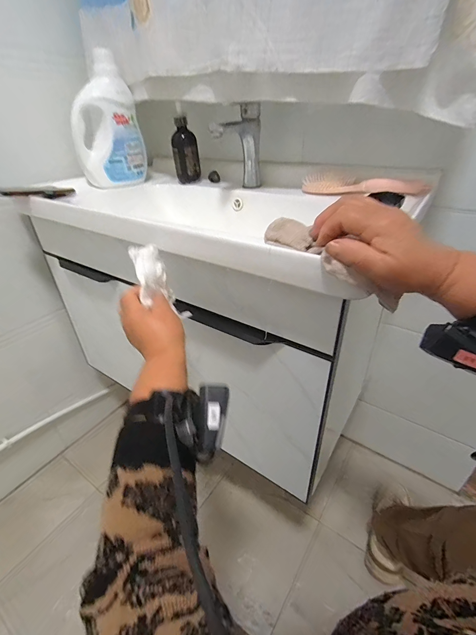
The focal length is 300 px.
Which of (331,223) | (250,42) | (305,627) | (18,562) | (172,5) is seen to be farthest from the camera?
(18,562)

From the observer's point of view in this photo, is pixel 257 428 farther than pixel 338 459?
No

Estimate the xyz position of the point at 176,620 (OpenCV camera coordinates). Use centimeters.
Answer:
(-3.7, 18.5, 18.5)

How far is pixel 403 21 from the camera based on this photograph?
1.369ft

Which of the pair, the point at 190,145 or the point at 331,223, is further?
the point at 190,145

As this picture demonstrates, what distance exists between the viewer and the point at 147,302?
392mm

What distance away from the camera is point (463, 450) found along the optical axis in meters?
0.819

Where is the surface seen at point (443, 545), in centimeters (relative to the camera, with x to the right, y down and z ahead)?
(34.9, 38.8, 51.5)

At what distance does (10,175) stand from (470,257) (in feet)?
3.095

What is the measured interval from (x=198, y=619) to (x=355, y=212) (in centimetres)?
32.8

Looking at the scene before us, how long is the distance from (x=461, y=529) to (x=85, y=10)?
1.258 m

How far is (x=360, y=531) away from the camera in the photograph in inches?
32.17

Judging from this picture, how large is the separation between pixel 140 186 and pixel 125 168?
5.3 centimetres

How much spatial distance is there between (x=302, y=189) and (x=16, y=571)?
3.694 ft

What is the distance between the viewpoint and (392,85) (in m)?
0.462

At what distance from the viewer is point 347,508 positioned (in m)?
0.854

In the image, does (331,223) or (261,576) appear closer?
(331,223)

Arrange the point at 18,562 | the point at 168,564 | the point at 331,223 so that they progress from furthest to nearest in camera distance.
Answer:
the point at 18,562
the point at 331,223
the point at 168,564

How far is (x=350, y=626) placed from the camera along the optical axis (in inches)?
9.95

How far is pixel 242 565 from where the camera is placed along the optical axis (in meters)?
0.750

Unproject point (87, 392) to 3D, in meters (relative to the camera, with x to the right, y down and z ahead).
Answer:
(-0.531, 0.264, 1.070)

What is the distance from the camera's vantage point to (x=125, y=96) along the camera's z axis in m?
0.709

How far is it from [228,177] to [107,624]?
0.852 m
